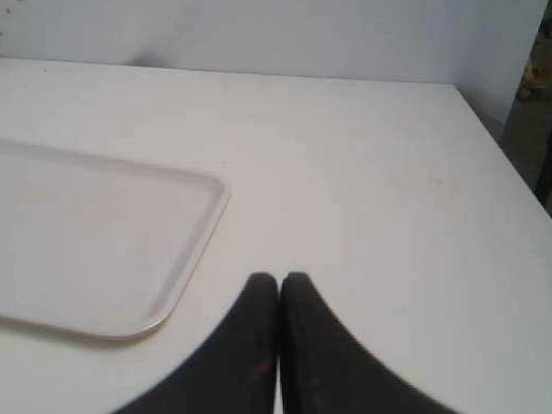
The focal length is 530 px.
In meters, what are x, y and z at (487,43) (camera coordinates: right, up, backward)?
(0.265, 0.205, -0.664)

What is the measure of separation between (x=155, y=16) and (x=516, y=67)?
456 mm

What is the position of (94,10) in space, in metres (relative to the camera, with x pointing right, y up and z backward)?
(-0.225, 0.244, -0.650)

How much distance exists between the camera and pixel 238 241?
16.27 inches

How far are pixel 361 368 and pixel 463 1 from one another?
66.0 centimetres

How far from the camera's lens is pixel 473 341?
34.8 centimetres

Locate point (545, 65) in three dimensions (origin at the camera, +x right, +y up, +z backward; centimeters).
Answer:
(136.1, 71.5, -269.0)

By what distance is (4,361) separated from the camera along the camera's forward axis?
1.010 feet

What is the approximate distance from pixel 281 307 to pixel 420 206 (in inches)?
15.51

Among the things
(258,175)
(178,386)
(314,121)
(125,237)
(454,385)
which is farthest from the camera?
(314,121)

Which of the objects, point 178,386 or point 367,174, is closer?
point 178,386

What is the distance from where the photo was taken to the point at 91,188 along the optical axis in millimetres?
454

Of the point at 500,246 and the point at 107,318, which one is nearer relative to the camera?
the point at 107,318

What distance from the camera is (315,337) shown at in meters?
0.09

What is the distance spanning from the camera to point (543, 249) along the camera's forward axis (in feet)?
1.43

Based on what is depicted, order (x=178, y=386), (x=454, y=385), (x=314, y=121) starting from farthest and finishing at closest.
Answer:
1. (x=314, y=121)
2. (x=454, y=385)
3. (x=178, y=386)

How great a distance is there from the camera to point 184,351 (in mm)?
324

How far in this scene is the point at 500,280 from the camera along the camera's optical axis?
0.40m

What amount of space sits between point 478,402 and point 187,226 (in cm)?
23.7

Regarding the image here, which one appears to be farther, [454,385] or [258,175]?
[258,175]

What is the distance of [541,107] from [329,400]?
111.16 inches

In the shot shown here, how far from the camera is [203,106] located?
61.0 cm

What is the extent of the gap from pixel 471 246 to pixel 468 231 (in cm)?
2.2
